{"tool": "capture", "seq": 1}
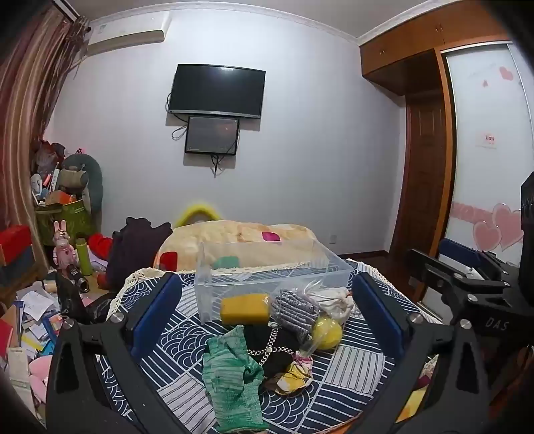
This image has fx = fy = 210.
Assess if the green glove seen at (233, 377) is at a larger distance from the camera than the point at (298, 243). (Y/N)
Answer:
N
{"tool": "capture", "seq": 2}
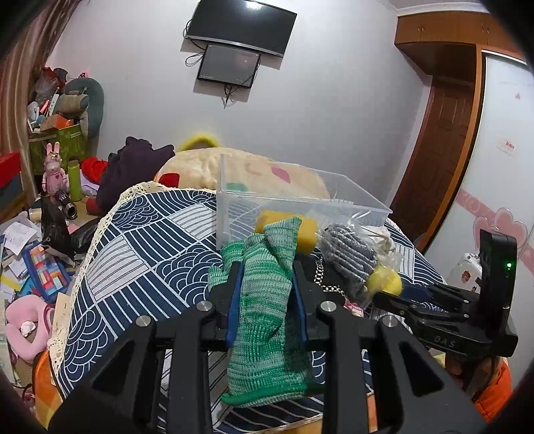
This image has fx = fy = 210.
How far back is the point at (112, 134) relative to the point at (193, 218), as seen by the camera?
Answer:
Looks like 90.0 cm.
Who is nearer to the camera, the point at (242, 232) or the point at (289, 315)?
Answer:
Going with the point at (289, 315).
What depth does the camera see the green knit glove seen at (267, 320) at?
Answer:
It's 8.4 cm away.
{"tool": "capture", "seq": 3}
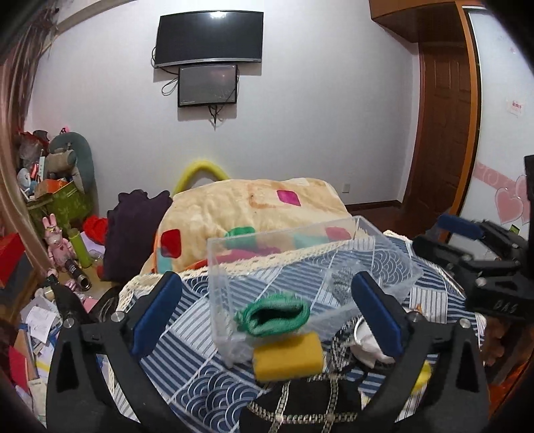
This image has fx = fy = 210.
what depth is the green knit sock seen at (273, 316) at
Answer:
Roughly 16.0 cm from the viewpoint.
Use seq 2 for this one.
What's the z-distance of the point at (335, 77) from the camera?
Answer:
That's 137.4 cm.
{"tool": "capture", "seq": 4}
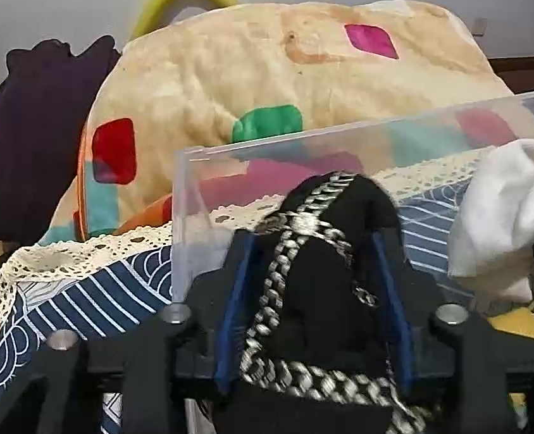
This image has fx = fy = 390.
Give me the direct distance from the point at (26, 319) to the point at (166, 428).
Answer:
Roughly 20.3 cm.
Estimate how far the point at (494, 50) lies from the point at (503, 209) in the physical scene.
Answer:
Around 193.5 cm, point to point.
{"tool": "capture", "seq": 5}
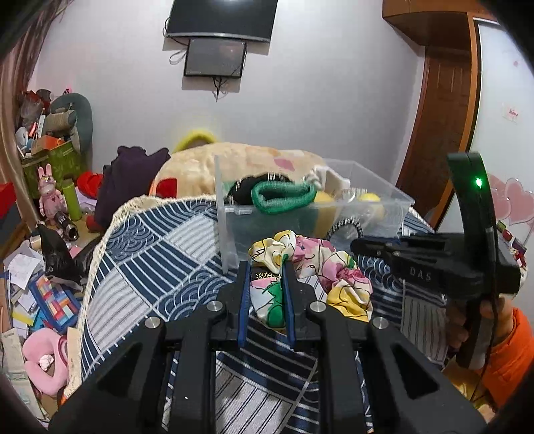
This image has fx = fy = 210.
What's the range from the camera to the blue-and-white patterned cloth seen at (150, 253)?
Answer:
Close to 21.1 cm.
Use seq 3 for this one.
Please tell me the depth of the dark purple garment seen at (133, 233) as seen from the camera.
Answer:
Somewhere near 56.1 cm.
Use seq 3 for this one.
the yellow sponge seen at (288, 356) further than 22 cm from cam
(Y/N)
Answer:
N
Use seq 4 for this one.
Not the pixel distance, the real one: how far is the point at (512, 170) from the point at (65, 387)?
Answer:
16.6 cm or so.
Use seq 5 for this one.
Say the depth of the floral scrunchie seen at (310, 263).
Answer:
12.4 cm from the camera.
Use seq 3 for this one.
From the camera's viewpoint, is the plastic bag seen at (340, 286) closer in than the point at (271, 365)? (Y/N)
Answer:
N
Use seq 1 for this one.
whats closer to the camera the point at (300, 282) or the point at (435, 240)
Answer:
The point at (300, 282) is closer to the camera.
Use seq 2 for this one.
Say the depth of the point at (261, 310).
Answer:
Around 8.5 cm.
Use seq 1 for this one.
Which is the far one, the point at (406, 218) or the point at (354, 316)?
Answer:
The point at (406, 218) sits farther back.
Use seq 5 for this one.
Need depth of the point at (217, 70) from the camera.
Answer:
Depth: 108.4 cm.
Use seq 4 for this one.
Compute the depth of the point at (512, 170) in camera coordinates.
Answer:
Estimated at 13.7 cm.
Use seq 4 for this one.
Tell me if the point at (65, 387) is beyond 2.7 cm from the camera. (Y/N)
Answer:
Y
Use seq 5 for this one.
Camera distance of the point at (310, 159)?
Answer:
That's 88.9 cm.
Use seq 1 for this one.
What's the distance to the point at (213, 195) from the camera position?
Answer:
Roughly 160.5 cm.
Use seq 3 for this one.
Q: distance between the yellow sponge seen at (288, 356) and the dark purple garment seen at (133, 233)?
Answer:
Just about 61.5 cm.
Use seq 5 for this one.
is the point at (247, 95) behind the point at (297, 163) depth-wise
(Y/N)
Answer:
Y
